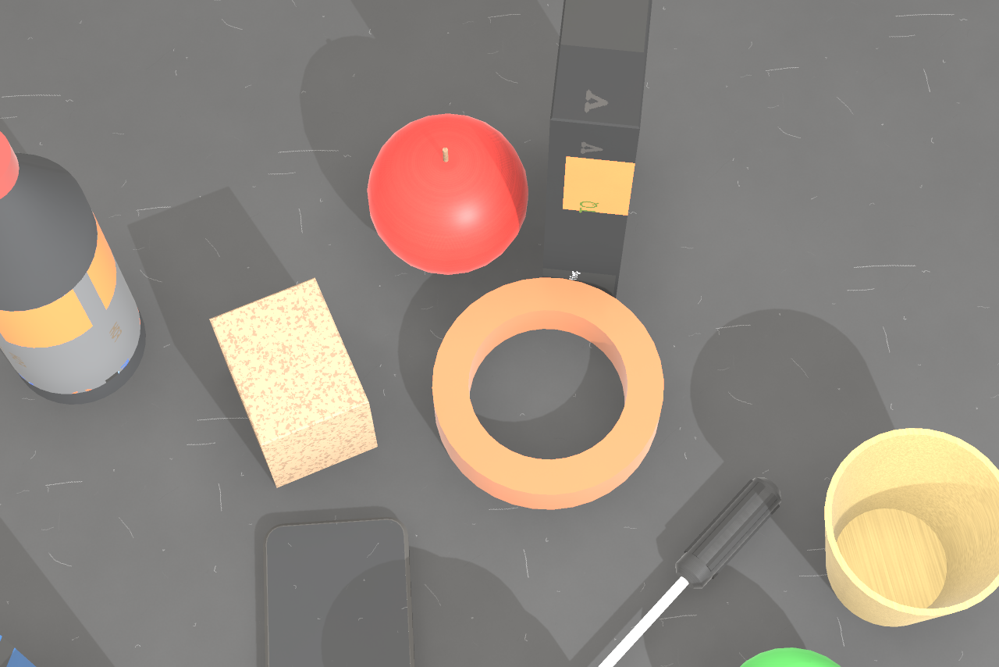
- Is the box seen at (594, 138) more than 0.5 m from where the picture was taken?
- yep
- Give me the depth of the screwdriver seen at (712, 551).
- That's 0.858 m.
- Checking: how far is the spot at (584, 192) from my camera right now?
- Close to 0.815 m.
- From where this photo was taken, how far away is the spot at (398, 83)?
- Somewhere near 0.971 m.
- Is it more than 2 m from the camera to the cup seen at (912, 527)?
- nope
- Which one's nearer, the spot at (111, 87) or the spot at (279, 422)?
- The spot at (279, 422) is closest.
- What's the depth to the spot at (366, 546)?
- 0.868 m.
